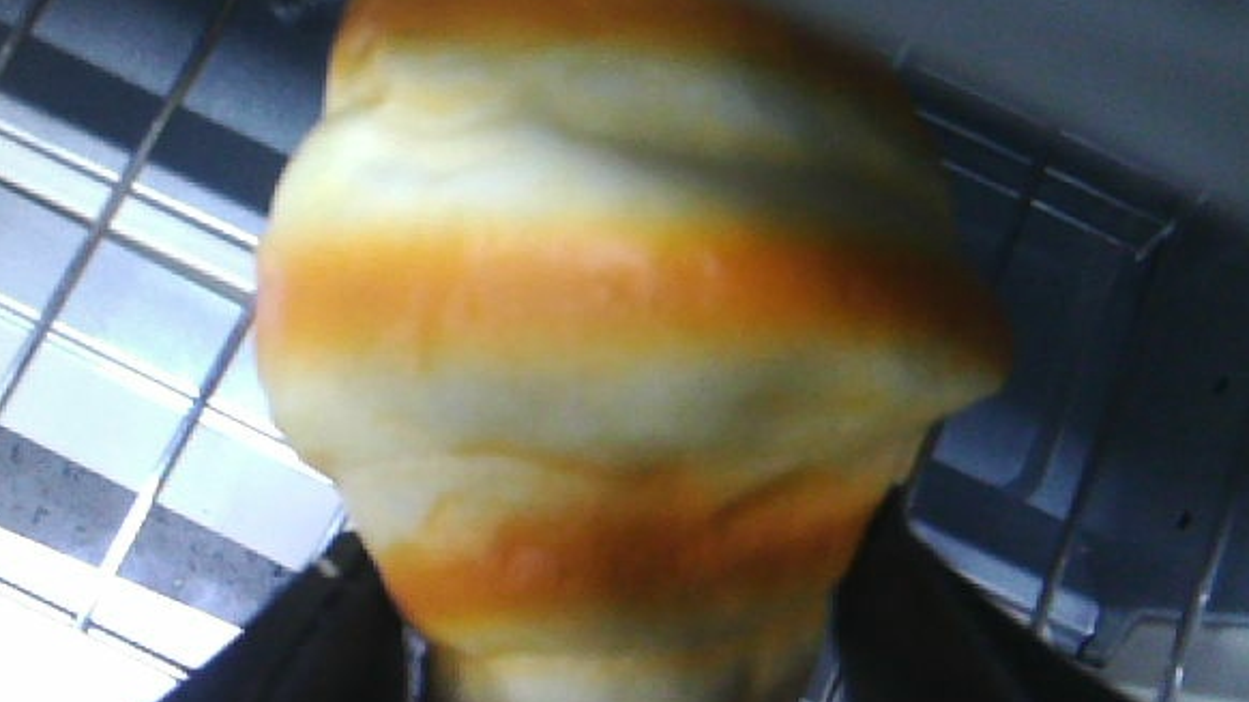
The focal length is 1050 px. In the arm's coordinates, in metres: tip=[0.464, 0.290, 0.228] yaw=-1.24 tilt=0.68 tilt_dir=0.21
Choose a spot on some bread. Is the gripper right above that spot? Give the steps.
Bread: at (623, 310)
Going straight down, the gripper lands at: (621, 602)
Error right in the image ~ -0.003 m
Error up in the image ~ 0.021 m
Image right, in the arm's axes = (cos(yaw), sin(yaw)) = (cos(-1.24), sin(-1.24)) = (0.325, -0.946)
Image up, in the arm's axes = (-sin(yaw), cos(yaw)) = (0.946, 0.325)
Move = error right * image right + error up * image up = -0.003 * (0.325, -0.946) + 0.021 * (0.946, 0.325) = (0.019, 0.010) m
New position = tip + move = (0.464, 0.290) + (0.019, 0.010) = (0.483, 0.300) m
Distance to move = sqrt(0.019**2 + 0.010**2) = 0.021 m
Lined up (within 0.02 m)? 0.021 >= 0.02, so no
